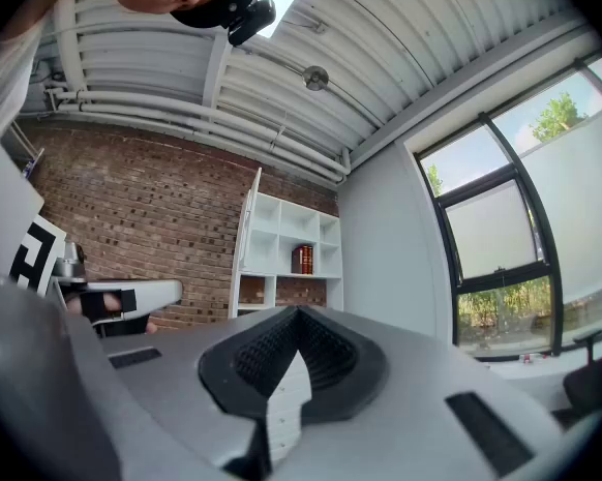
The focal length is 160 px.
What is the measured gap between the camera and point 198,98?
114.0 centimetres

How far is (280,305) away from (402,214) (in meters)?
1.443

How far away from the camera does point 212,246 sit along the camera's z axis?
1.242 meters

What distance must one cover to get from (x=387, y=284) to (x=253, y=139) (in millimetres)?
1957

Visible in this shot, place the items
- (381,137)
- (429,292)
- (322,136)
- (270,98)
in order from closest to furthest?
(429,292) → (270,98) → (381,137) → (322,136)

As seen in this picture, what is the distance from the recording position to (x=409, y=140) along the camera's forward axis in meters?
1.299

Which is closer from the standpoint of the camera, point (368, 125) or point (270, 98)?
point (270, 98)

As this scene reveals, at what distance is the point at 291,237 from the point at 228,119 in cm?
125.1

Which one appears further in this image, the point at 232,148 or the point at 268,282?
the point at 232,148

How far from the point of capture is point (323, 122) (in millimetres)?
1537

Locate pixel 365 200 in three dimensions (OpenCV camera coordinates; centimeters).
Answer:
(77.6, -47.6, 175.2)

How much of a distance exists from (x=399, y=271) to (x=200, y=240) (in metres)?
1.772

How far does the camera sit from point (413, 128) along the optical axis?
4.017ft

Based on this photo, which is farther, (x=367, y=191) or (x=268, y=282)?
(x=367, y=191)

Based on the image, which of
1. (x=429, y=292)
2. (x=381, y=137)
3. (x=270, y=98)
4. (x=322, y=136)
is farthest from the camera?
(x=322, y=136)

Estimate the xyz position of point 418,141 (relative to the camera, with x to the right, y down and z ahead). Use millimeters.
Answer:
(1301, -1067, 1283)

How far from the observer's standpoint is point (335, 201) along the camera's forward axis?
2218 mm

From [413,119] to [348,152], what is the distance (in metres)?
0.907

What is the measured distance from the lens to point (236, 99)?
1244mm

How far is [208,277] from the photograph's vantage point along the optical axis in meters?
1.166

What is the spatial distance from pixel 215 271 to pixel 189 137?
1.492m

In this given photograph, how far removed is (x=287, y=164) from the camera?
1735mm

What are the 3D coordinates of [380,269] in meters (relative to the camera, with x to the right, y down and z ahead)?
(0.782, 0.293, 1.450)
